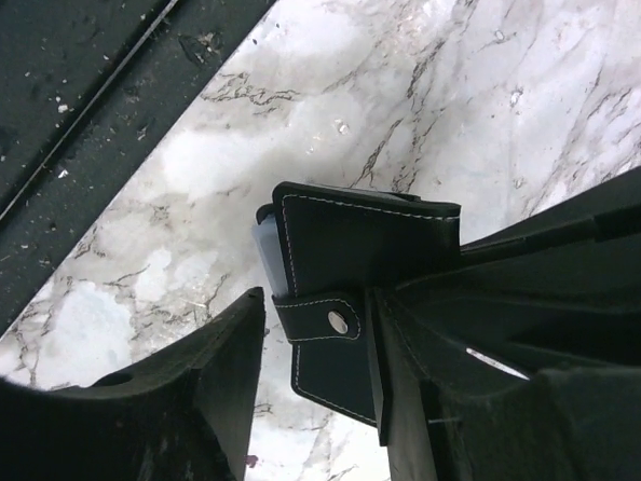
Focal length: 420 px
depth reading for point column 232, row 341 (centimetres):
11
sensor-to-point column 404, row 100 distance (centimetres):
20
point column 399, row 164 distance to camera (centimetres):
21
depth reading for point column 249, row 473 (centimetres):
24
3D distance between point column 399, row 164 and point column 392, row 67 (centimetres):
5
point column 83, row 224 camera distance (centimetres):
19
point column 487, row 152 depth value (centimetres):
22
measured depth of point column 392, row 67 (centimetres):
20
